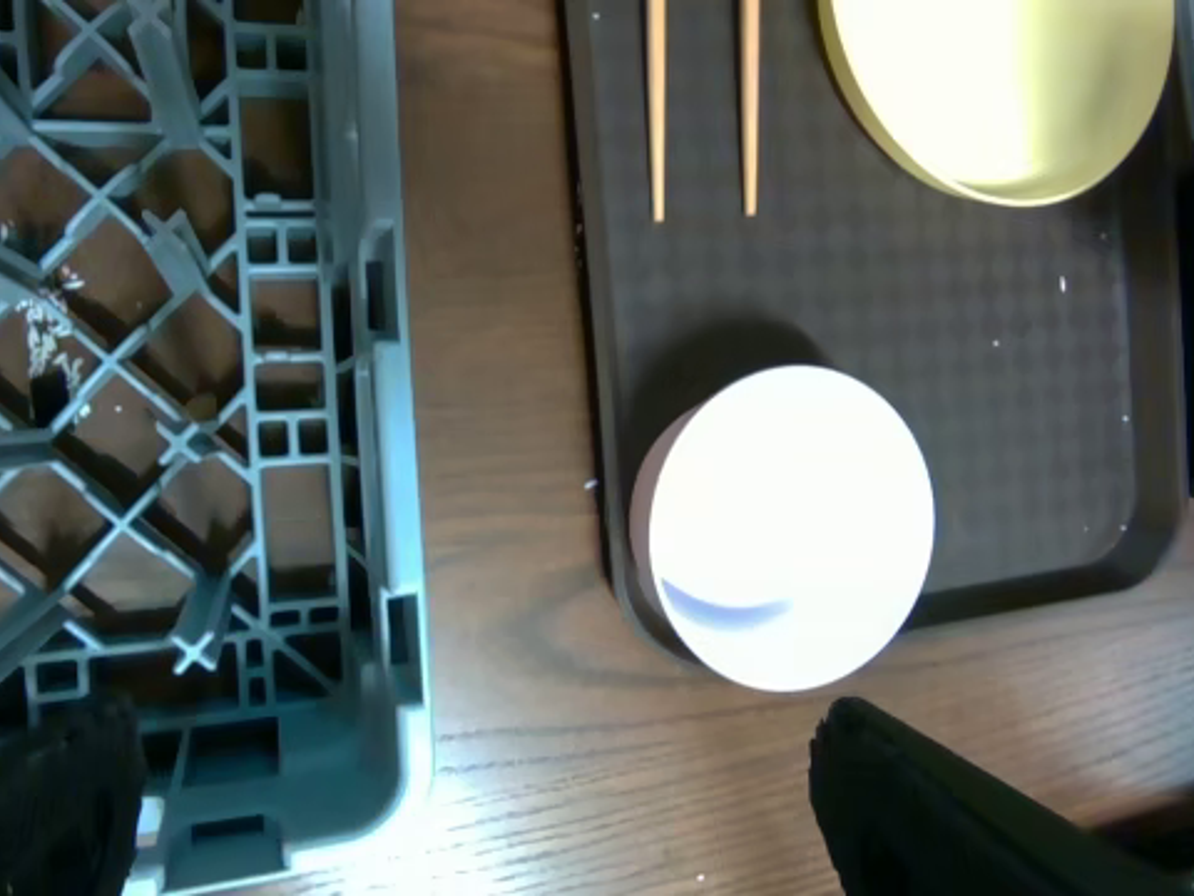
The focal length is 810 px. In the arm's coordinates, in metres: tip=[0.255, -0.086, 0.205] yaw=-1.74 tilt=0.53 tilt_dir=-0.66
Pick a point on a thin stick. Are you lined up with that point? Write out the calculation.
Thin stick: pixel (655, 53)
Spot straight below the gripper: (326, 542)
Offset right in the image ~ 0.126 m
Offset up in the image ~ 0.194 m
Image right, in the arm's axes = (cos(yaw), sin(yaw)) = (cos(-1.74), sin(-1.74)) = (-0.168, -0.986)
Image up, in the arm's axes = (-sin(yaw), cos(yaw)) = (0.986, -0.168)
Move = offset right * image right + offset up * image up = 0.126 * (-0.168, -0.986) + 0.194 * (0.986, -0.168) = (0.170, -0.157) m
Goal = tip + move = (0.255, -0.086) + (0.170, -0.157) = (0.425, -0.243) m
Distance to move = sqrt(0.170**2 + (-0.157)**2) = 0.231 m
Lined up (within 0.02 m)? 0.231 >= 0.02, so no
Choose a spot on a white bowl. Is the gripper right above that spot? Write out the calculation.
White bowl: pixel (782, 499)
Spot straight below the gripper: (326, 542)
Offset right in the image ~ 0.187 m
Offset up in the image ~ 0.016 m
Image right, in the arm's axes = (cos(yaw), sin(yaw)) = (cos(-1.74), sin(-1.74)) = (-0.168, -0.986)
Image up, in the arm's axes = (-sin(yaw), cos(yaw)) = (0.986, -0.168)
Move = offset right * image right + offset up * image up = 0.187 * (-0.168, -0.986) + 0.016 * (0.986, -0.168) = (-0.016, -0.187) m
Goal = tip + move = (0.255, -0.086) + (-0.016, -0.187) = (0.239, -0.273) m
Distance to move = sqrt((-0.016)**2 + (-0.187)**2) = 0.188 m
Lined up (within 0.02 m)? 0.188 >= 0.02, so no
